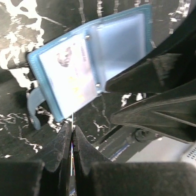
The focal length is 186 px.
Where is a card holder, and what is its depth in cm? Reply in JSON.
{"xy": [119, 47], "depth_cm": 24.9}
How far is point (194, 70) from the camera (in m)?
0.174
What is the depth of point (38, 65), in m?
0.196
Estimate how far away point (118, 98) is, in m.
0.316
